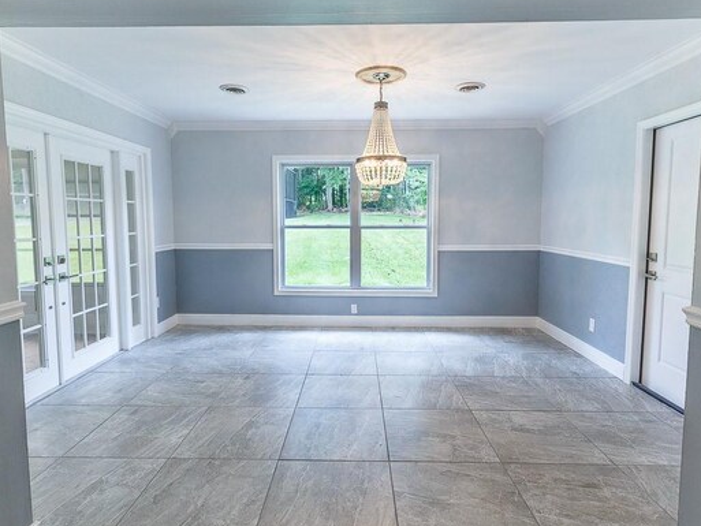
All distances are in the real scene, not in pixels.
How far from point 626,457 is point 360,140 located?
13.2 ft

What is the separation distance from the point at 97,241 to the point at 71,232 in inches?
15.3

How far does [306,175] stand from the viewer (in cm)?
535

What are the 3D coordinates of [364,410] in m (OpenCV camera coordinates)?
(0.10, 1.06, 3.07)

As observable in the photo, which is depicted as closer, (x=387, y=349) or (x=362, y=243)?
(x=387, y=349)

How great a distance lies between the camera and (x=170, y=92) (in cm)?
395

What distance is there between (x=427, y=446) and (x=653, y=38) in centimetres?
297

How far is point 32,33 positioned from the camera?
271 cm

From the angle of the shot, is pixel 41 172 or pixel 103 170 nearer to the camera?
pixel 41 172

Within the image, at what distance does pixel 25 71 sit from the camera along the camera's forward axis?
2988 millimetres

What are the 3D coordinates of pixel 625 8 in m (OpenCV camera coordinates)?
(0.93, -0.86, 1.40)

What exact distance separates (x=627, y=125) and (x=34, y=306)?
4923 mm

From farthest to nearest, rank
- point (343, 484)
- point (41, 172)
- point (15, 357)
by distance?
point (41, 172)
point (343, 484)
point (15, 357)

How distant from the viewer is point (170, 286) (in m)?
5.30

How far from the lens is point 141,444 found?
2668 millimetres

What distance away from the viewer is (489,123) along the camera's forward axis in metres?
5.01

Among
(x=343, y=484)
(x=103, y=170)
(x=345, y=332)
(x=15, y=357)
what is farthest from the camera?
(x=345, y=332)

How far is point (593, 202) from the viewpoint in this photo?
398 cm

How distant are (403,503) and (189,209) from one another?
435 cm

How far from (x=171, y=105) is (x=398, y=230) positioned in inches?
114

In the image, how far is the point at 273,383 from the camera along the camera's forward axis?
142 inches

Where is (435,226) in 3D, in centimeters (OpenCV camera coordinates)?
(105, -46, 523)

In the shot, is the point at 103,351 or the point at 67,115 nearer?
the point at 67,115
